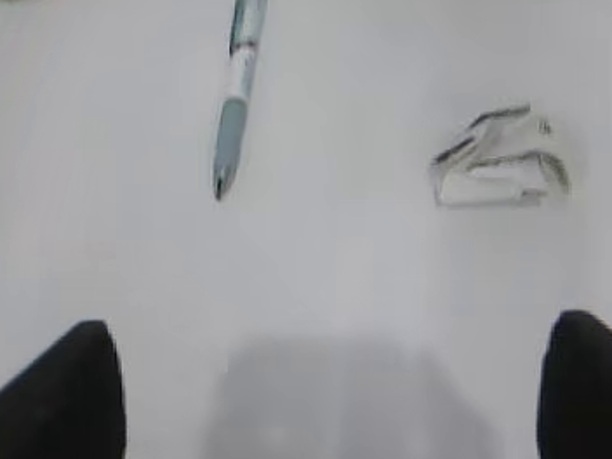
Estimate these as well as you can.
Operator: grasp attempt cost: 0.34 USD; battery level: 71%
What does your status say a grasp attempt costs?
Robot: 0.34 USD
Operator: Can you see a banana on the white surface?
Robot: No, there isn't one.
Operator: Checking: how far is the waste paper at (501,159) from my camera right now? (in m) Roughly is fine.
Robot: 0.38
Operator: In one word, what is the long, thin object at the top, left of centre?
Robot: Pen
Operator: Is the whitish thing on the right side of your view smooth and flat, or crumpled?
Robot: It is crumpled.
